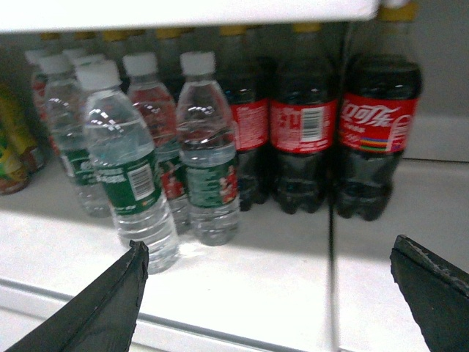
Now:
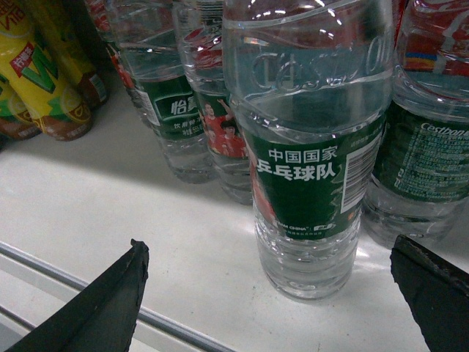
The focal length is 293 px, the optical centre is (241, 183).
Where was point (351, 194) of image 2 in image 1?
[139, 191]
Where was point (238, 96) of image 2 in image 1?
[90, 151]
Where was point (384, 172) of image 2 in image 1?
[186, 195]
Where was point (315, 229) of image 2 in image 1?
[127, 208]
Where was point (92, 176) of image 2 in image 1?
[22, 216]
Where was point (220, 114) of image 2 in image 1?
hidden
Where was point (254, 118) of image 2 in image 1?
[95, 159]
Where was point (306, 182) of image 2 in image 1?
[115, 183]
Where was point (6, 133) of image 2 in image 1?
out of view
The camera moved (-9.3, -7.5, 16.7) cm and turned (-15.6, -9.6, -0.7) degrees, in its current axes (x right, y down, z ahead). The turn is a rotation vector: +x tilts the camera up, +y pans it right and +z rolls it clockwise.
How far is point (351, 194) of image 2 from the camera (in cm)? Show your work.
Same point in image 1: (139, 191)
Lens distortion: small
With the camera's turn undone = (139, 191) rotated by (15.6, 9.6, 0.7) degrees = (190, 110)
Shift in x = 190 - 351 = -161 px
Pixels from centre = 190 - 241 = -51 px
Depth = (focal length · move right - pixels from centre · move ahead) / shift = (293 · (-9.3) - (-51) · 16.7) / (-161) = (-2724.9 - (-851.7)) / (-161) = -1873.2 / (-161) = 11.6 cm
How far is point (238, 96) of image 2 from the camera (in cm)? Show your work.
Same point in image 1: (90, 151)
Lens distortion: small
With the camera's turn undone = (90, 151) rotated by (15.6, 9.6, 0.7) degrees = (141, 69)
Shift in x = 141 - 238 = -97 px
Pixels from centre = 141 - 241 = -100 px
Depth = (focal length · move right - pixels from centre · move ahead) / shift = (293 · (-9.3) - (-100) · 16.7) / (-97) = (-2724.9 - (-1670)) / (-97) = -1054.9 / (-97) = 10.9 cm
